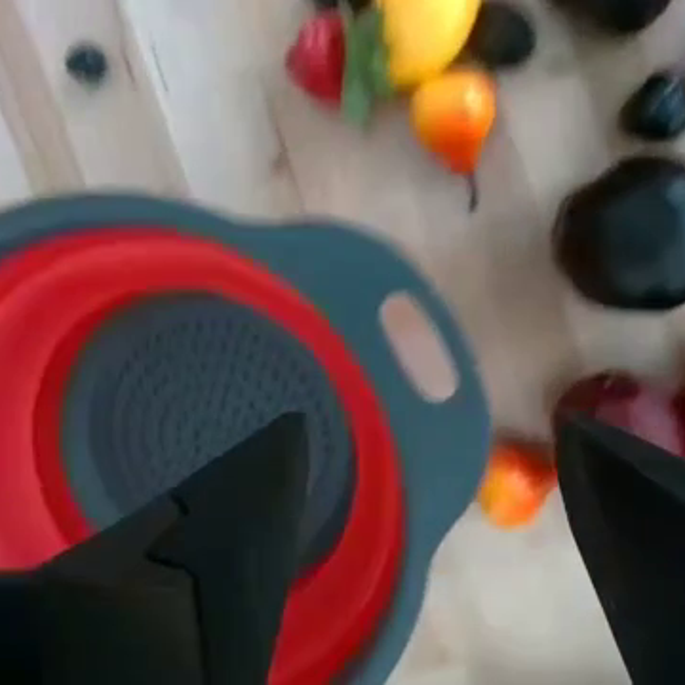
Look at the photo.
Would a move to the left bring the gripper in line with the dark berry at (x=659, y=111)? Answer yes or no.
No.

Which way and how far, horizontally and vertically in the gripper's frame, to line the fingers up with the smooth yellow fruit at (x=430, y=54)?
Right 0.5cm, up 7.4cm.

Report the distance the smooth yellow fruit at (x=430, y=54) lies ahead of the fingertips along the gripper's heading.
14.1cm.

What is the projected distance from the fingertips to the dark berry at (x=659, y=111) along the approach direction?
13.2cm.

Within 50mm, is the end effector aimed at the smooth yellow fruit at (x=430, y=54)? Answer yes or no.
No.

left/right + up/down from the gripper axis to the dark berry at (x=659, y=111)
Right 8.4cm, up 5.6cm.

